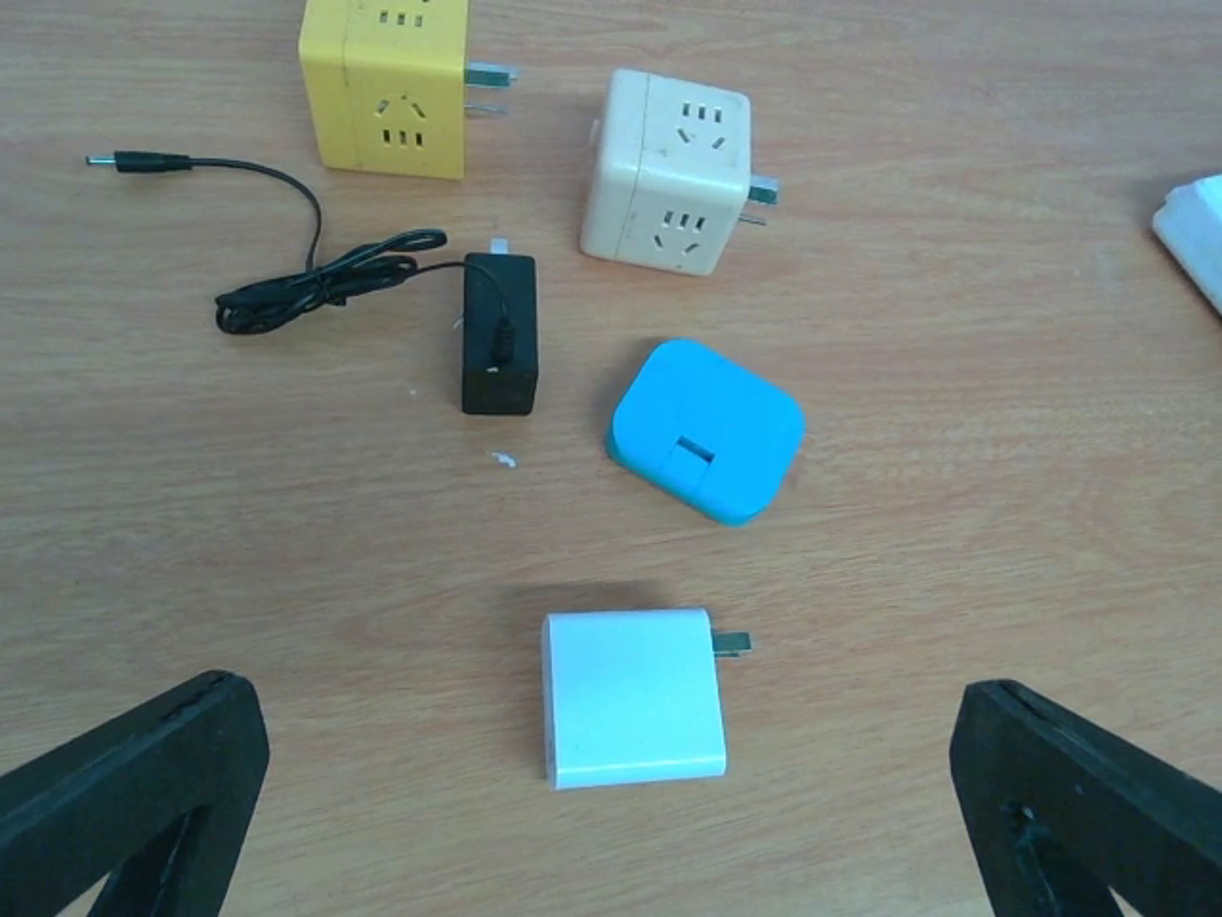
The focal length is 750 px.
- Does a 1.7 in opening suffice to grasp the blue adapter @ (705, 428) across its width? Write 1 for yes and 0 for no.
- 0
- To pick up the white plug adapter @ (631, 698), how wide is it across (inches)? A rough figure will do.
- roughly 2 in
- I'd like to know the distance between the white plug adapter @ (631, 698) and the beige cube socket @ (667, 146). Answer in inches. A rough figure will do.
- That's roughly 8 in.
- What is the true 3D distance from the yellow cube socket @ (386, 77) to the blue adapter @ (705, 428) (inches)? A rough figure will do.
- They're about 7 in apart.
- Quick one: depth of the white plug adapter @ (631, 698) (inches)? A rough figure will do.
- It's about 9 in away.
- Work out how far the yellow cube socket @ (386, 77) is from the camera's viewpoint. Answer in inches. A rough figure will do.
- Roughly 11 in.
